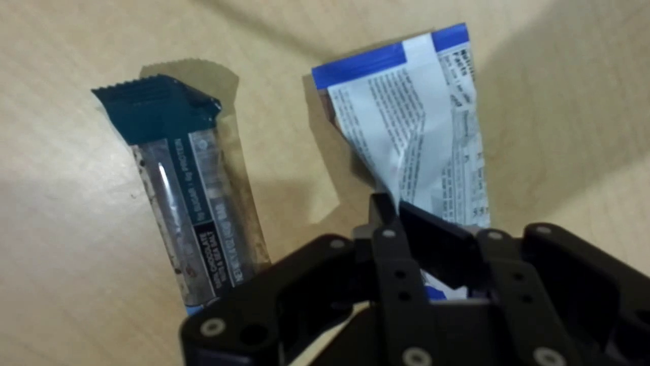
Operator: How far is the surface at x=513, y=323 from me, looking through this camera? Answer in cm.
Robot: Somewhere near 7.8 cm.
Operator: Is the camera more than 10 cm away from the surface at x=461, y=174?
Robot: Yep
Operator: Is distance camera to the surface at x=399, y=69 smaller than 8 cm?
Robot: Nope
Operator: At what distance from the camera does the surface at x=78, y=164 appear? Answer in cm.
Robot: Roughly 17.1 cm.
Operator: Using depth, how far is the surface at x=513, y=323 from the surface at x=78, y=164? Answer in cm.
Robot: Close to 18.3 cm.
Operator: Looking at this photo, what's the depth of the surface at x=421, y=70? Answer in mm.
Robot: Around 162 mm.
